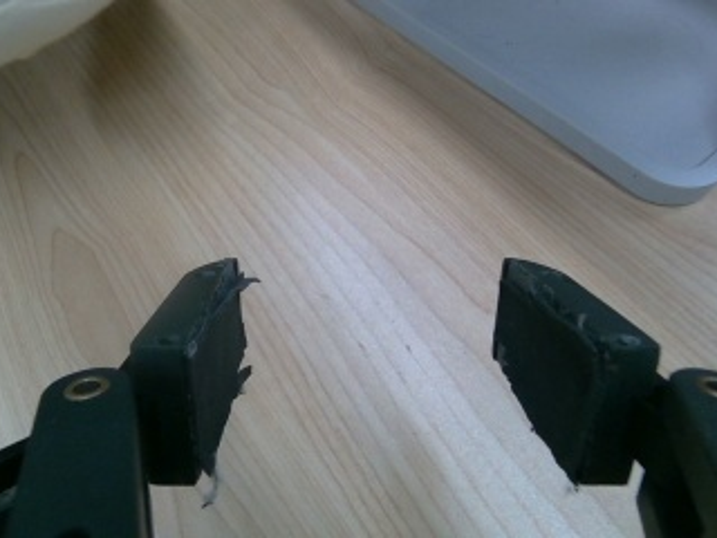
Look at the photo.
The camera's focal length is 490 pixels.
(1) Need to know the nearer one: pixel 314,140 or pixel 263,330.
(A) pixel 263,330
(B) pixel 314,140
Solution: (A) pixel 263,330
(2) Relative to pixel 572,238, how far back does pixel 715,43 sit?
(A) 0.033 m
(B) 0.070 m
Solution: (A) 0.033 m
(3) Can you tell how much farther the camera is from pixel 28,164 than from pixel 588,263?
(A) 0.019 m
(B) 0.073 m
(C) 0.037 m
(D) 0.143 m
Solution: (C) 0.037 m
